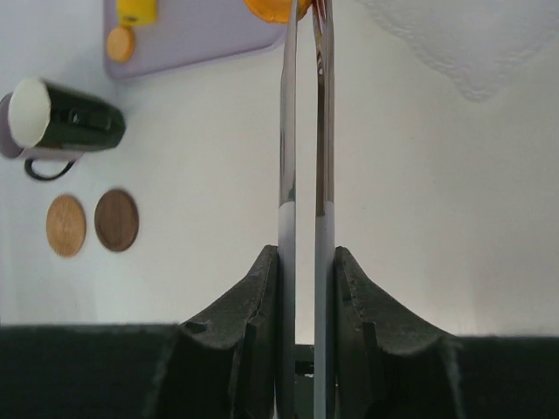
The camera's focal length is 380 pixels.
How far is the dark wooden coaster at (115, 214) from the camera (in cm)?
54.5
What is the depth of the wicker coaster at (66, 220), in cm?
60.1
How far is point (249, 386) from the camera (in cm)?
6.5
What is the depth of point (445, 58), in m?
0.339
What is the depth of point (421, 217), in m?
0.353
